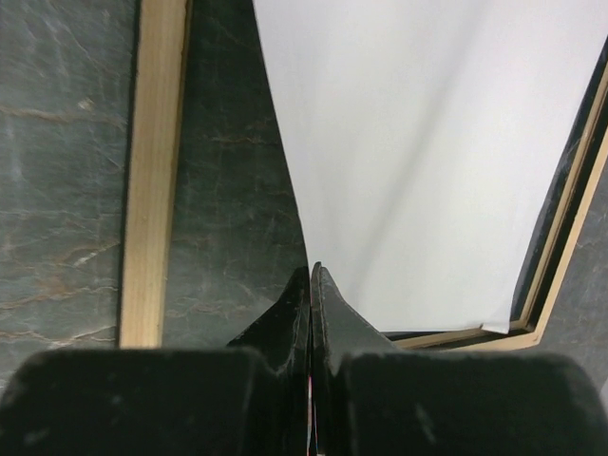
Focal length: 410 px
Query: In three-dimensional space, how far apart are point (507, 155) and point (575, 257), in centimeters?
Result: 16.3 cm
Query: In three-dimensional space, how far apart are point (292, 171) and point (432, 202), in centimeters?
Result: 10.6 cm
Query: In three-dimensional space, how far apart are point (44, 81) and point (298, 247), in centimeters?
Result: 13.5 cm
